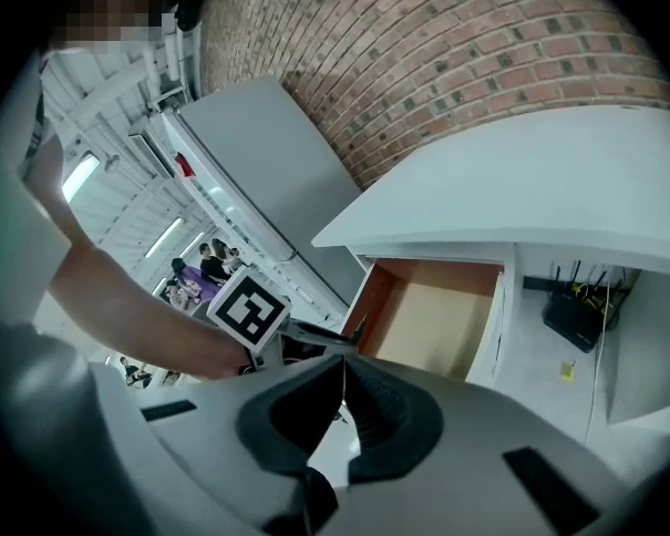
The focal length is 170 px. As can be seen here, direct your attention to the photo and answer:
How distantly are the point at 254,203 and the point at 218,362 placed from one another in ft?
2.324

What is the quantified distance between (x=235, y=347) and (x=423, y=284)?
1.345 feet

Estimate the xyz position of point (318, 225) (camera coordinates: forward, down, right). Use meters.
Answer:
(0.867, -0.224, -0.088)

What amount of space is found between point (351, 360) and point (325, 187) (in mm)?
940

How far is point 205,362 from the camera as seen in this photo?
14.1 centimetres

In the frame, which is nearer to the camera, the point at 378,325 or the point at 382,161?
the point at 378,325

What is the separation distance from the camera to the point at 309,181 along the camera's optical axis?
0.843 meters

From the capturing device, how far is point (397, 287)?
0.448 metres

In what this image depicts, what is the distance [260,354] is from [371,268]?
1.084 feet

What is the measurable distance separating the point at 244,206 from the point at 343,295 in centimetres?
67.6

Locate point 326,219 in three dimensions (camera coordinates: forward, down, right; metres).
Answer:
(0.893, -0.262, -0.049)

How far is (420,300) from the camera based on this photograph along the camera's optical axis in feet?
1.266

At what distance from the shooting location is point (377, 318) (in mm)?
443

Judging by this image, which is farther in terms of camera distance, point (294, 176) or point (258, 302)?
point (294, 176)

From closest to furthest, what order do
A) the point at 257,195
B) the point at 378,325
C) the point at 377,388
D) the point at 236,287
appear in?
the point at 377,388, the point at 236,287, the point at 378,325, the point at 257,195

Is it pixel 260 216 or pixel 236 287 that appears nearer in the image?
pixel 236 287

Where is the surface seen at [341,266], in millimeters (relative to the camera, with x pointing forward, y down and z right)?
(944, -9, 37)

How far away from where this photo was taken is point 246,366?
0.161 m

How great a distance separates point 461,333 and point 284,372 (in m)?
0.362

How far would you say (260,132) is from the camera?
689mm

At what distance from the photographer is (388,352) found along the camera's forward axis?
0.384 meters

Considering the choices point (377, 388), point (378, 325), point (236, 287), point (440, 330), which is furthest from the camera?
point (378, 325)

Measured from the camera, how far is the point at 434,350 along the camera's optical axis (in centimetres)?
30.8
